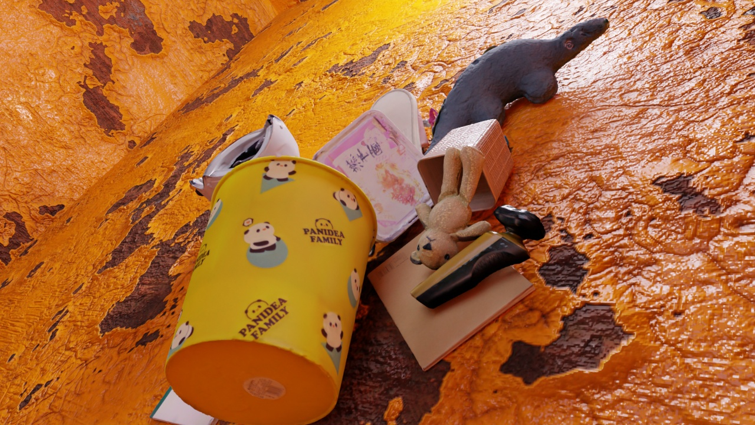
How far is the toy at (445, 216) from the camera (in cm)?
65.4
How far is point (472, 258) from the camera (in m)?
0.580
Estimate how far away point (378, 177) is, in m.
0.777
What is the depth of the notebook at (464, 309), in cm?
66.6
